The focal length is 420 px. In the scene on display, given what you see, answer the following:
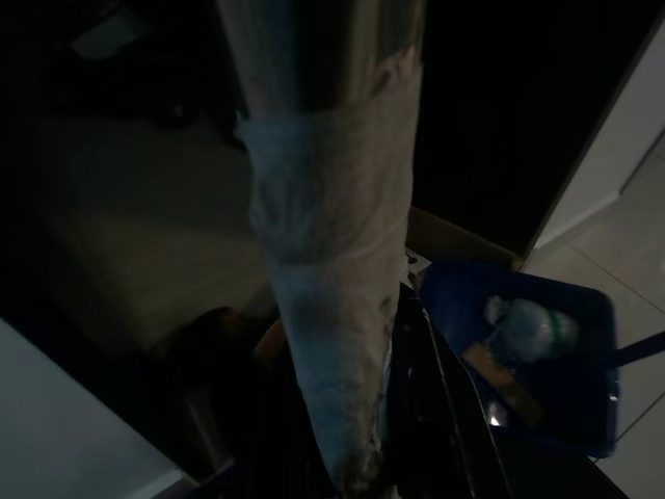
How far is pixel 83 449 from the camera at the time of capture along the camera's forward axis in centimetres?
45.0

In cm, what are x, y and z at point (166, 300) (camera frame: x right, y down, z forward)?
(-33.4, 9.5, 83.3)

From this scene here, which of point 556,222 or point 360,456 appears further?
point 556,222

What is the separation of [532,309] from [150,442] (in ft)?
1.870

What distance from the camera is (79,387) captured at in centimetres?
38.5

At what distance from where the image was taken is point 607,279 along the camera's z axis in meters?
0.896

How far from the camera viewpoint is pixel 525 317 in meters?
0.641

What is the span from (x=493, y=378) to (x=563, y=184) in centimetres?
36.2

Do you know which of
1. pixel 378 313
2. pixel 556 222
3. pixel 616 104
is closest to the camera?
pixel 378 313

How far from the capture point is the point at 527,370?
0.634 meters

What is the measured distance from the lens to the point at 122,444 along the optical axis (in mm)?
484

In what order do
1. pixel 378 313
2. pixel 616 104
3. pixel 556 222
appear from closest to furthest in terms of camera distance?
1. pixel 378 313
2. pixel 616 104
3. pixel 556 222

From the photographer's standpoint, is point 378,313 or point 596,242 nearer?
point 378,313

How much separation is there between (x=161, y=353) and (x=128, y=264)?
0.743ft

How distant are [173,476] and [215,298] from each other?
0.335 m

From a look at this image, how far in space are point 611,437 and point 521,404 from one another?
0.128 m

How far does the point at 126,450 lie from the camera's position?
497 millimetres

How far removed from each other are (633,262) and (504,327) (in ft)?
1.580

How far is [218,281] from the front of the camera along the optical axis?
0.864 meters

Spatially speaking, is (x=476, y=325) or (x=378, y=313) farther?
(x=476, y=325)

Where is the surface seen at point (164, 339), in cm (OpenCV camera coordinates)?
(-32.1, 16.3, 79.1)

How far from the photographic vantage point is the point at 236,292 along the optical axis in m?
0.850

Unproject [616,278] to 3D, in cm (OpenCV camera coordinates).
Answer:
(61.4, 5.3, 89.8)
